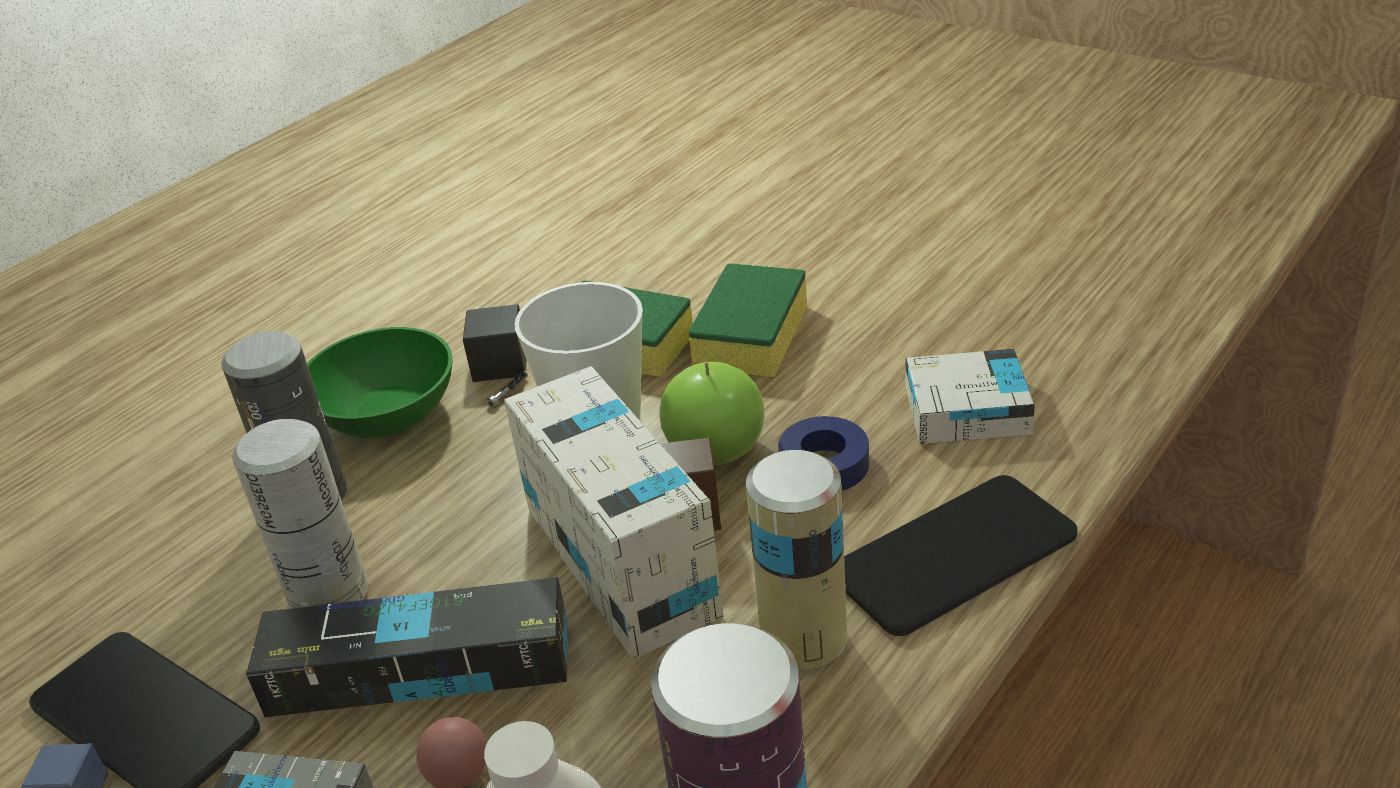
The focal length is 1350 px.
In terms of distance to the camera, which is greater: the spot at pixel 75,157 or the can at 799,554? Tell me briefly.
The more distant is the spot at pixel 75,157.
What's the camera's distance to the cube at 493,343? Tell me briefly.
Approximately 106.6 centimetres.
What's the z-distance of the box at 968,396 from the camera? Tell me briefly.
96.7 centimetres or so.
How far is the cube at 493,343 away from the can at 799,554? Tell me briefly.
Roughly 40.5 centimetres.
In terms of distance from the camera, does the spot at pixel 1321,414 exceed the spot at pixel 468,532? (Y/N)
Y.
